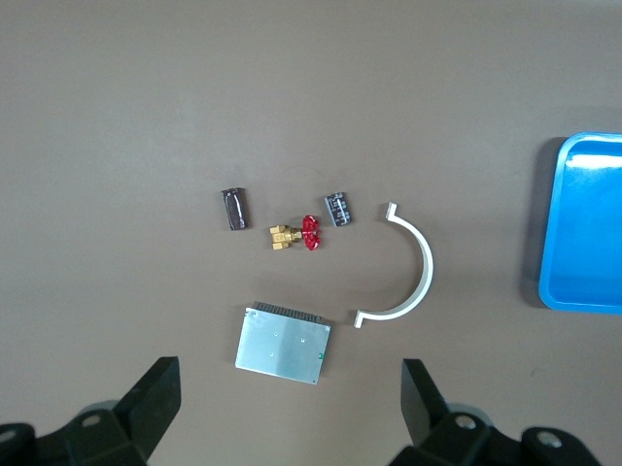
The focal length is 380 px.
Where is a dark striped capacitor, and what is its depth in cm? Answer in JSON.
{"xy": [339, 208], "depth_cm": 55.4}
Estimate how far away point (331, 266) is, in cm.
59.2
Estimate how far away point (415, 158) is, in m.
0.568
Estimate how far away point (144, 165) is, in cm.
57.7
